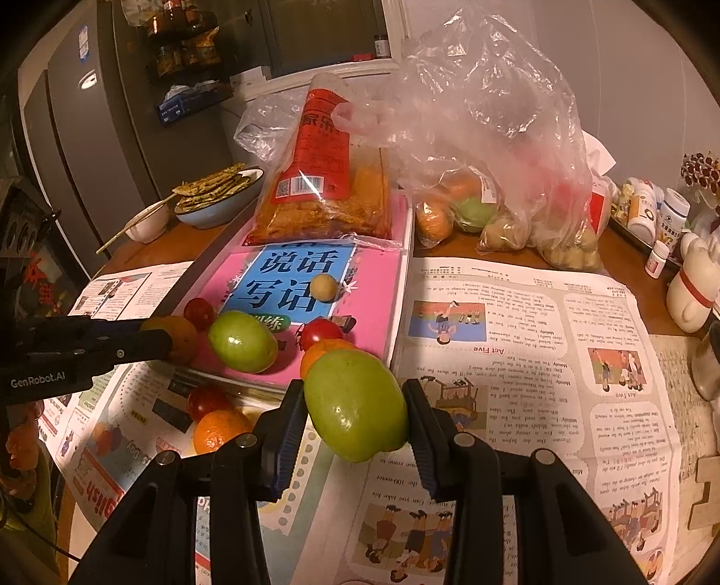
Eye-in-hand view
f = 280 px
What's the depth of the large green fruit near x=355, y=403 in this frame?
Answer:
9 cm
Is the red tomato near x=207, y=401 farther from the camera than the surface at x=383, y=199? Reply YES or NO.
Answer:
NO
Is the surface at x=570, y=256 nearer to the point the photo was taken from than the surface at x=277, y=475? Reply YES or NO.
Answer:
NO
